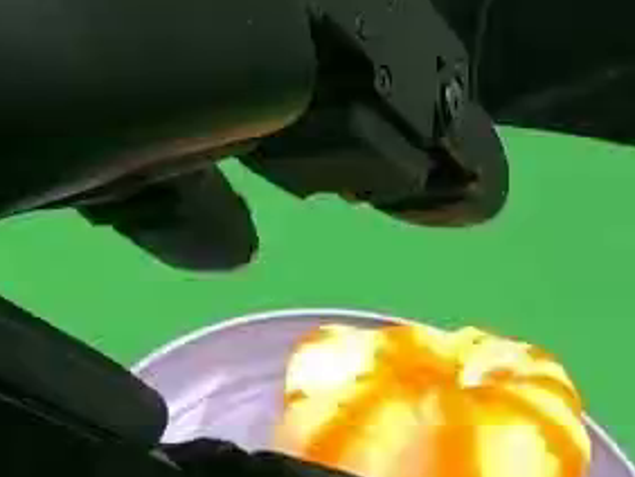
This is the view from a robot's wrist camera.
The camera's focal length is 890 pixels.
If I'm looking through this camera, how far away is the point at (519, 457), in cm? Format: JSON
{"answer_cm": 25.7}
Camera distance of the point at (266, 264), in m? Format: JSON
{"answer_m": 0.394}
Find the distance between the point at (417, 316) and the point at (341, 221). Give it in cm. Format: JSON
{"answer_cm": 7.3}
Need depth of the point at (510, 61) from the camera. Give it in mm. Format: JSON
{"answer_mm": 845}
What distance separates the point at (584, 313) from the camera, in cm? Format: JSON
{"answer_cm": 40.1}
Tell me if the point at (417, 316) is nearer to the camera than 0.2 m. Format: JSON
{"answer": false}
